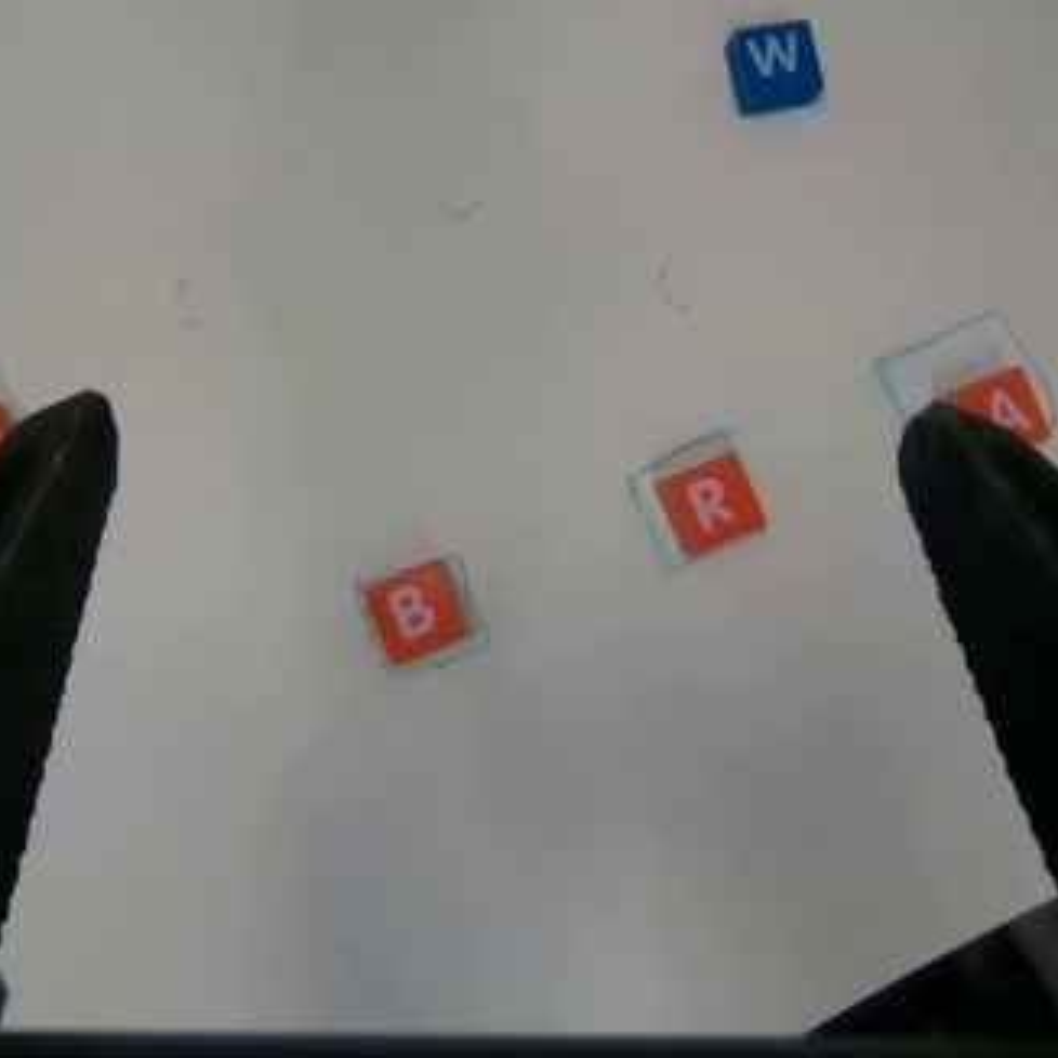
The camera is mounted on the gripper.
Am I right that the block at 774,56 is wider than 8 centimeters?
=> nope
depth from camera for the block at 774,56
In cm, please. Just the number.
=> 40.1
